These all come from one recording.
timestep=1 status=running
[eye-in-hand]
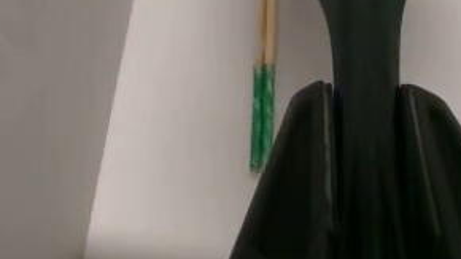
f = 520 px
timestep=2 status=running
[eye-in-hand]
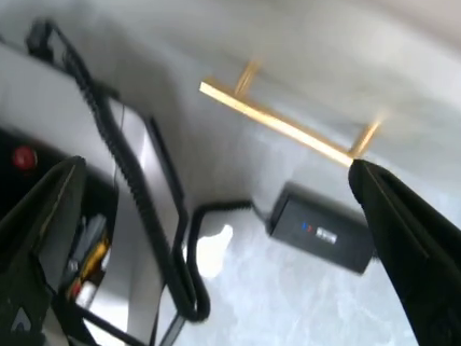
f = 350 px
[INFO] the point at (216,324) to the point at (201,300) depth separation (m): 0.237
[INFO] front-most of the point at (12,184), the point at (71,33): point at (12,184)
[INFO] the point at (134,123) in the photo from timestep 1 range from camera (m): 0.395
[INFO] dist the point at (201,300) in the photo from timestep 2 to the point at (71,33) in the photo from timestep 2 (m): 0.548
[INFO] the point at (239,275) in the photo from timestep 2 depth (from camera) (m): 0.723
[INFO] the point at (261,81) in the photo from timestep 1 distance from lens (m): 0.376
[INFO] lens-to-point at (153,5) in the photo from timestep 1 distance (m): 0.397
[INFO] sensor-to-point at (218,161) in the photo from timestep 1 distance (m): 0.382
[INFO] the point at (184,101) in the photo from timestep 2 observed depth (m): 0.664
